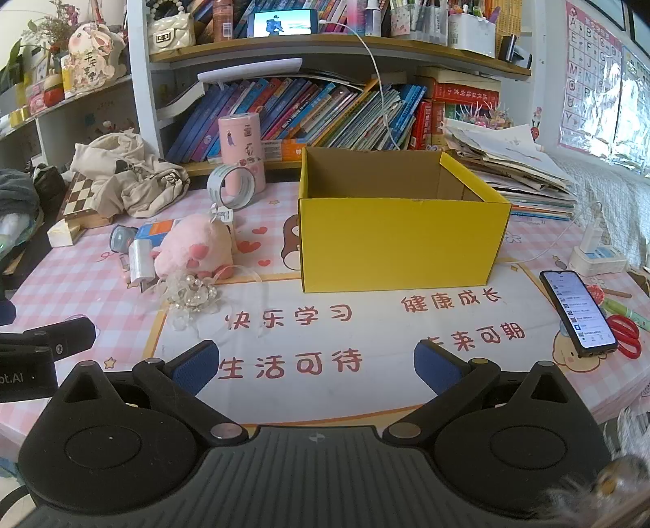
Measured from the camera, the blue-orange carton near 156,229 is 15 in away.
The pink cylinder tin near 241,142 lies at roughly 21 in from the camera.
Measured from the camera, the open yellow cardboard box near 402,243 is 12 in away.
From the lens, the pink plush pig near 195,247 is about 12 in away.
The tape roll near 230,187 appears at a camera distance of 22 in.
